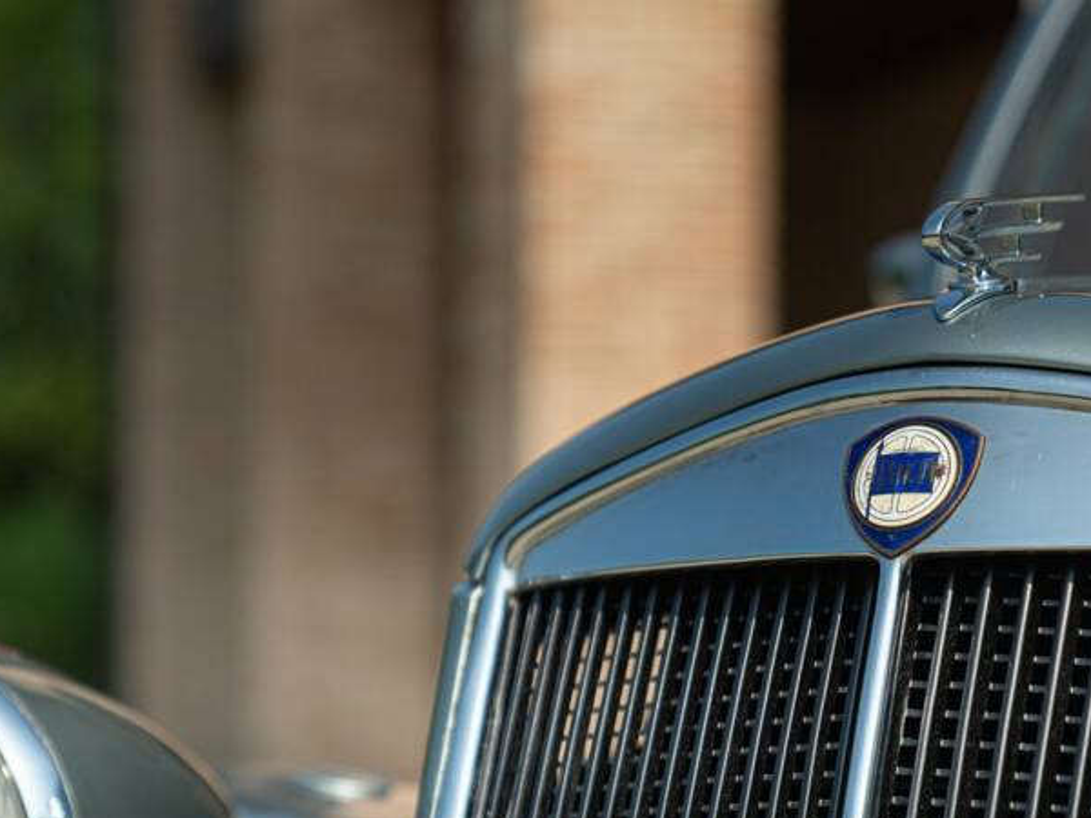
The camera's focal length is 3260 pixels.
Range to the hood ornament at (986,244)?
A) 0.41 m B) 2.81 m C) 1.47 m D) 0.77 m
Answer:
C
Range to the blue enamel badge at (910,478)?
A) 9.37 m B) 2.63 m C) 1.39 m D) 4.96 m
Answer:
C
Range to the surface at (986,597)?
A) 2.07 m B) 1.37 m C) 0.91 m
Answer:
B
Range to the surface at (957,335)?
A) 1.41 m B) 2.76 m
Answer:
A
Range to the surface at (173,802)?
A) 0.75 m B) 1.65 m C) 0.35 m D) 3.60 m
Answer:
B
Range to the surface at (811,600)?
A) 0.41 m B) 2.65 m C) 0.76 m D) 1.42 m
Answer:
D
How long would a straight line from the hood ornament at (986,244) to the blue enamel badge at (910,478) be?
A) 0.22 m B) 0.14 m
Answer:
B
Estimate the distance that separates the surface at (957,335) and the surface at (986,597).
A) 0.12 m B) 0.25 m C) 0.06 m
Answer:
A
